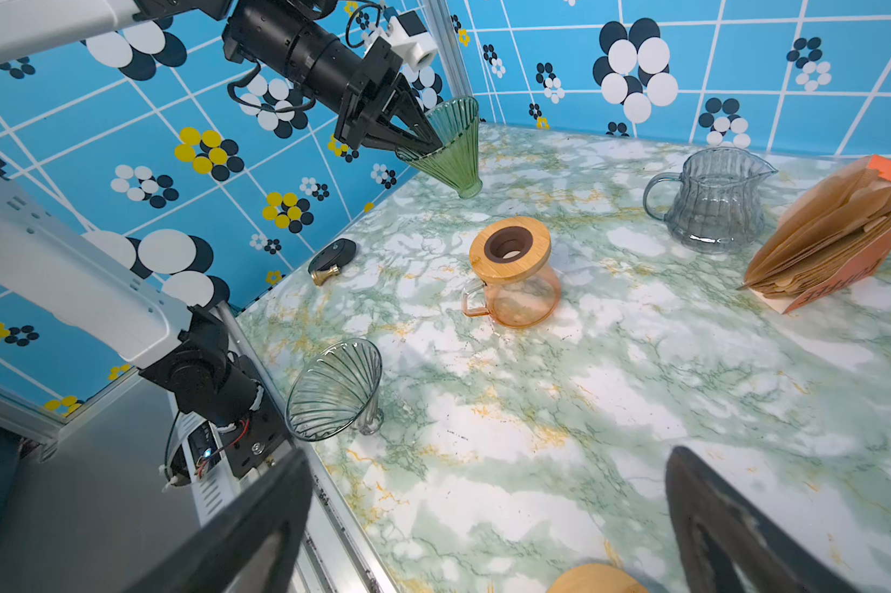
Measure the sideways offset of the amber jug located at (523, 295) from the jaws.
1: left: 5.5 cm
2: right: 5.5 cm
2: right: 5.5 cm
Measure the sideways offset of the green dripper located at (453, 142) from the jaws.
1: right: 2.9 cm
2: left: 2.9 cm
2: left: 2.9 cm
Measure the sideways offset of the grey jug located at (715, 204) from the jaws.
1: right: 26.8 cm
2: left: 26.8 cm
1: right: 26.8 cm
How much more must the gripper move forward for its fingers to be level with the grey jug located at (715, 204)?
1: 7.2 cm
2: 20.2 cm
3: 33.9 cm
4: 12.0 cm
3: 33.9 cm
Give me the range from the camera to the amber jug located at (523, 295).
1: 50.2 cm
2: 81.2 cm
1: 50.2 cm
